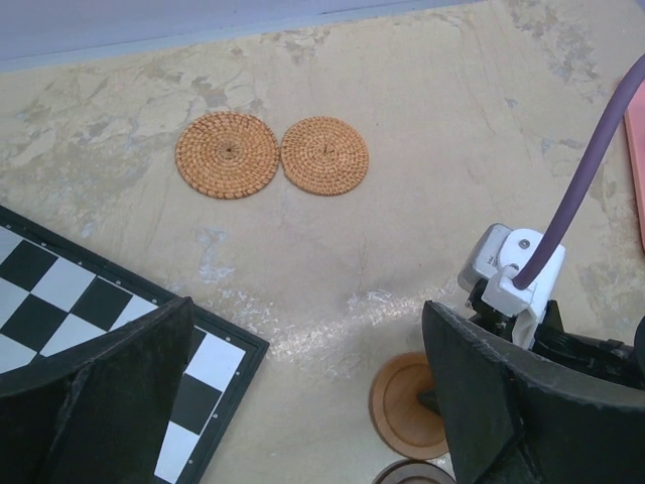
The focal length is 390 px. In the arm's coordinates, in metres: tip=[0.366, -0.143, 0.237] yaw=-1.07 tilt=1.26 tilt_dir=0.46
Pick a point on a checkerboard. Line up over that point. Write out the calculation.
Checkerboard: pixel (66, 296)
Spot straight below the gripper: (285, 372)
Offset right in the picture ≈ -0.184 m
Offset up in the picture ≈ 0.054 m
Picture right, in the arm's axes = (cos(yaw), sin(yaw)) = (cos(-1.07), sin(-1.07)) = (0.480, -0.877)
Picture up, in the arm's axes = (-sin(yaw), cos(yaw)) = (0.877, 0.480)
Move = offset right × picture right + offset up × picture up = -0.184 × (0.480, -0.877) + 0.054 × (0.877, 0.480) = (-0.041, 0.187) m
Goal = tip + move = (0.366, -0.143) + (-0.041, 0.187) = (0.325, 0.044) m
Length of the move = √((-0.041)² + 0.187²) = 0.191 m
Already lined up (within 0.02 m)? 0.191 ≥ 0.02, so no
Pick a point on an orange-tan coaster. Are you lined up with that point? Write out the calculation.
Orange-tan coaster: pixel (413, 431)
Spot straight below the gripper: (285, 372)
Offset right in the picture ≈ 0.114 m
Offset up in the picture ≈ -0.049 m
Picture right, in the arm's axes = (cos(yaw), sin(yaw)) = (cos(-1.07), sin(-1.07)) = (0.480, -0.877)
Picture up, in the arm's axes = (-sin(yaw), cos(yaw)) = (0.877, 0.480)
Move = offset right × picture right + offset up × picture up = 0.114 × (0.480, -0.877) + (-0.049) × (0.877, 0.480) = (0.012, -0.123) m
Goal = tip + move = (0.366, -0.143) + (0.012, -0.123) = (0.378, -0.266) m
Length of the move = √(0.012² + (-0.123)²) = 0.124 m
Lined up (within 0.02 m)? 0.124 ≥ 0.02, so no
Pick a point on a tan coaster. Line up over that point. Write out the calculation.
Tan coaster: pixel (227, 153)
Spot straight below the gripper: (285, 372)
Offset right in the picture ≈ -0.071 m
Offset up in the picture ≈ 0.217 m
Picture right, in the arm's axes = (cos(yaw), sin(yaw)) = (cos(-1.07), sin(-1.07)) = (0.480, -0.877)
Picture up, in the arm's axes = (-sin(yaw), cos(yaw)) = (0.877, 0.480)
Move = offset right × picture right + offset up × picture up = -0.071 × (0.480, -0.877) + 0.217 × (0.877, 0.480) = (0.156, 0.166) m
Goal = tip + move = (0.366, -0.143) + (0.156, 0.166) = (0.522, 0.023) m
Length of the move = √(0.156² + 0.166²) = 0.228 m
Already lined up (within 0.02 m)? 0.228 ≥ 0.02, so no
